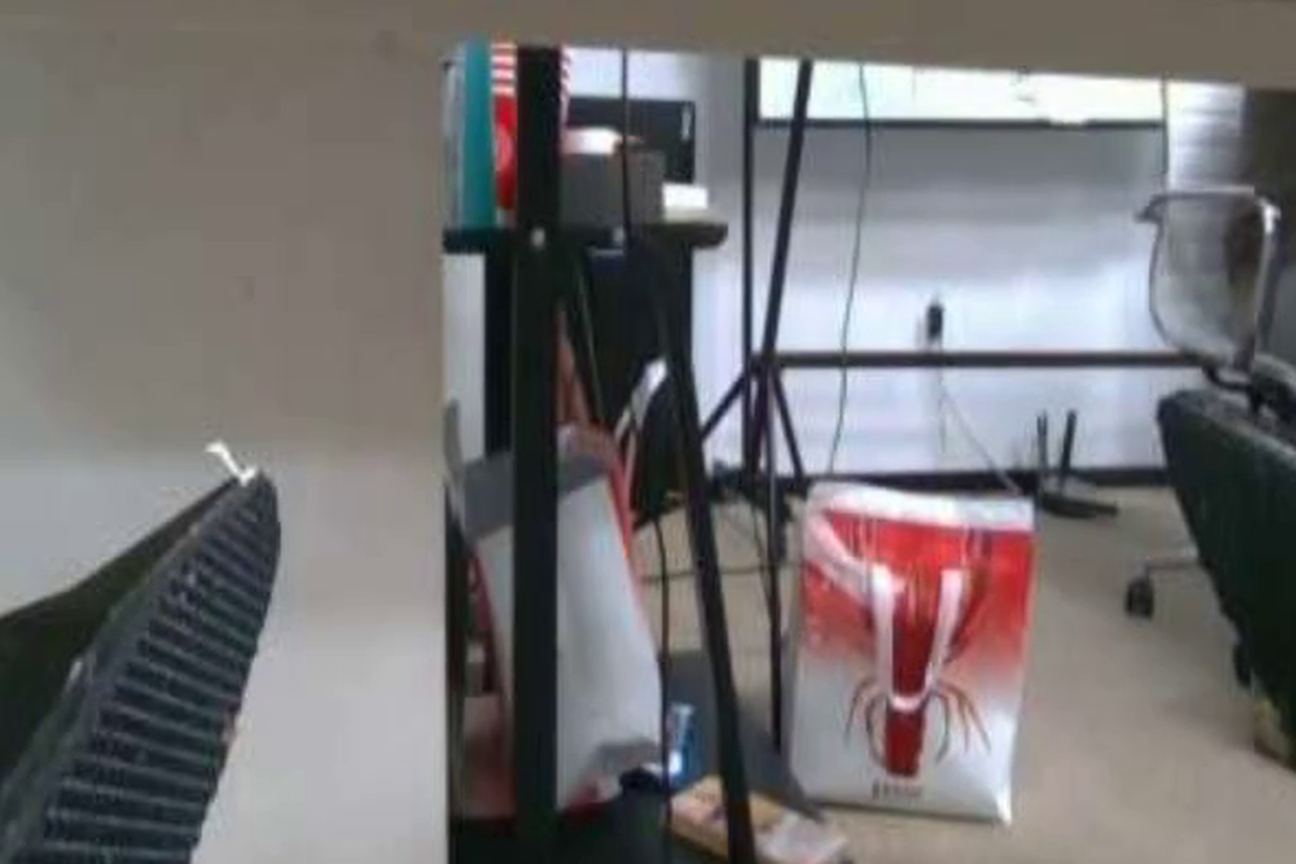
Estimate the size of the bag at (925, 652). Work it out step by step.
True size ≈ 28.6 cm
Edge pixels: (795, 641), (1022, 661)
Size in pixels = √((1022 - 795)² + (661 - 641)²) = 228 px
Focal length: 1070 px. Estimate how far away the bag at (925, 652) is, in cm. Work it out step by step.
Distance from the camera = focal length × true size / size in pixels = 1070 × 28.6 / 228 = 134.2 cm
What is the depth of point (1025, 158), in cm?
308.6
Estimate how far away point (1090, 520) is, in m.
2.891
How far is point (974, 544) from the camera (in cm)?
134.3
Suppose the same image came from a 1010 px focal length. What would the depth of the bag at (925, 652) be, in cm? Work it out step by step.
Distance from the camera = focal length × true size / size in pixels = 1010 × 28.6 / 228 = 126.7 cm
